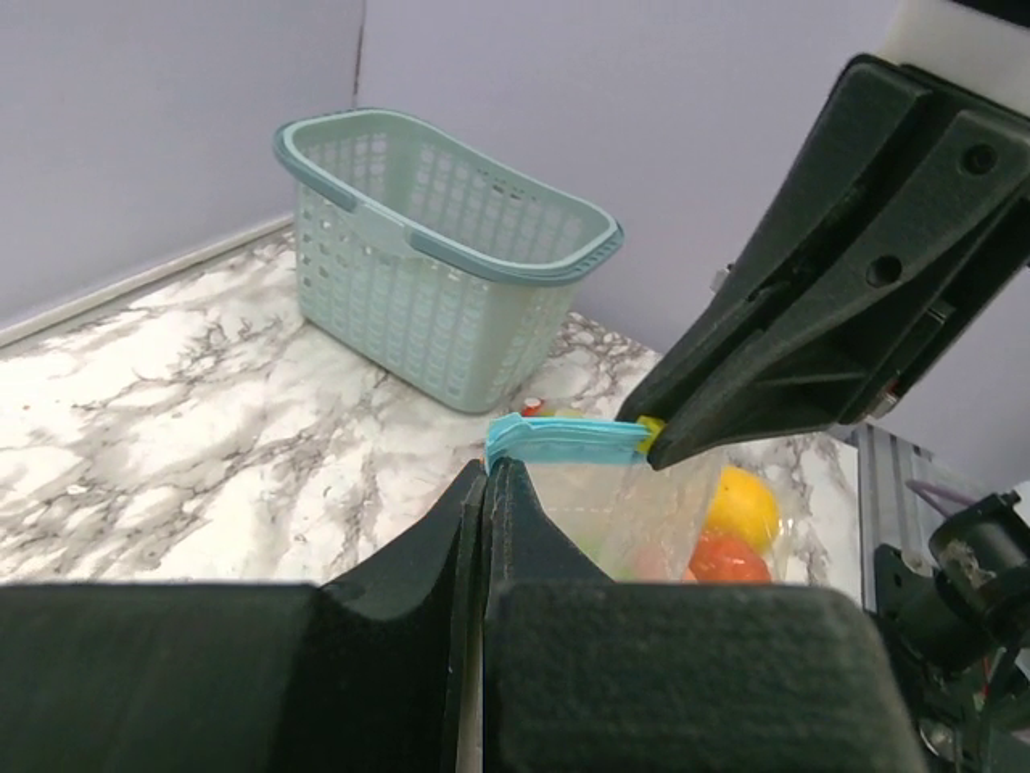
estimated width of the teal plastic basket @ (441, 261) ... 27.3 centimeters
